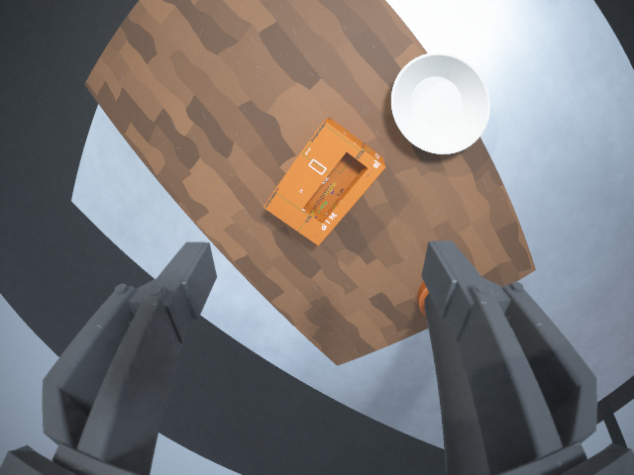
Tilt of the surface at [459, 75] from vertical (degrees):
43°
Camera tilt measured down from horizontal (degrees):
61°
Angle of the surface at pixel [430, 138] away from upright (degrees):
43°
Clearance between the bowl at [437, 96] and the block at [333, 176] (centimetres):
3.9 centimetres
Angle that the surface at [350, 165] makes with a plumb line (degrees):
90°
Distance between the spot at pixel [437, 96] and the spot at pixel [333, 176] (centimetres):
16.0 centimetres
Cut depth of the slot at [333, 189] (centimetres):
2.6 centimetres
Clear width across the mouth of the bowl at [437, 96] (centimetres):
11.0 centimetres
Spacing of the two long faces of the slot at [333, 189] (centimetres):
3.0 centimetres
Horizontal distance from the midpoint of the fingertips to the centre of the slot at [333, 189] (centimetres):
4.4 centimetres
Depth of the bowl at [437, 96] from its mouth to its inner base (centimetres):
2.6 centimetres
